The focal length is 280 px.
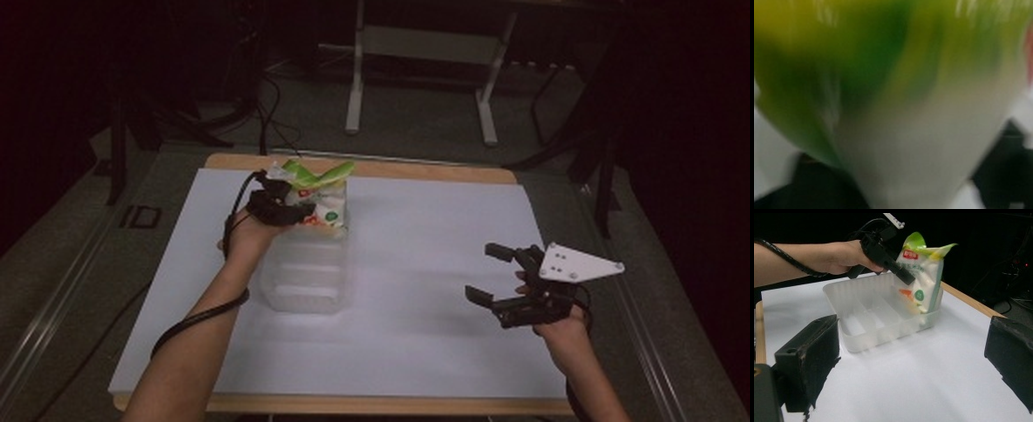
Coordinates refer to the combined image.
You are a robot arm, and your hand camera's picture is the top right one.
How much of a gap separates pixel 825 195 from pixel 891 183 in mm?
17

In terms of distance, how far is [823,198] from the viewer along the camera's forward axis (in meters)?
0.061

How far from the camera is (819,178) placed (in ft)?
0.224

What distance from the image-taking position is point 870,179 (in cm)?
6.9

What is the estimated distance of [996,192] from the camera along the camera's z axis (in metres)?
0.085

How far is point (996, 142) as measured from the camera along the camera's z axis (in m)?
0.081

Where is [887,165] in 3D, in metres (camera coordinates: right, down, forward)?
(-0.001, 0.015, 0.068)

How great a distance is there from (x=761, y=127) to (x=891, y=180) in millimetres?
164

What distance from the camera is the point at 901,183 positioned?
0.071 meters

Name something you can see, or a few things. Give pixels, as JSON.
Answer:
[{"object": "bag", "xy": [891, 79]}]

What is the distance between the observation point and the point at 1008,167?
83 millimetres

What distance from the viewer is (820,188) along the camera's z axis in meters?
0.064

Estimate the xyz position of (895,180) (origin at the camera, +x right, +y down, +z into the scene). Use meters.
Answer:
(0.000, 0.020, 0.071)

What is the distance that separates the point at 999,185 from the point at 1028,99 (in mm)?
169
